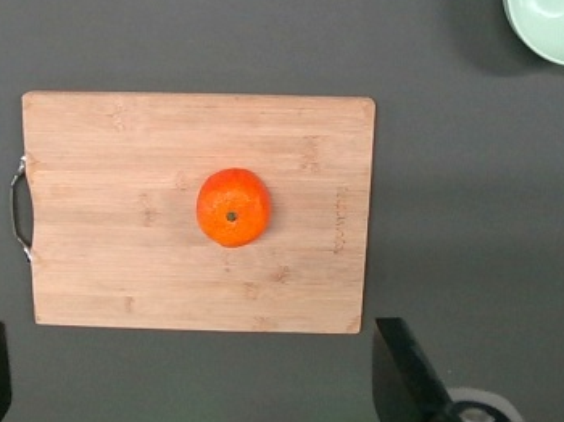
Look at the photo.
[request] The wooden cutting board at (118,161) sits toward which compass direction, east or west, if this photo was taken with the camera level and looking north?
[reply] West
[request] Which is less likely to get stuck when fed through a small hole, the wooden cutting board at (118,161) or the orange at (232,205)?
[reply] The orange
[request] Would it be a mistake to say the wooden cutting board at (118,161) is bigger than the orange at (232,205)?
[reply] No
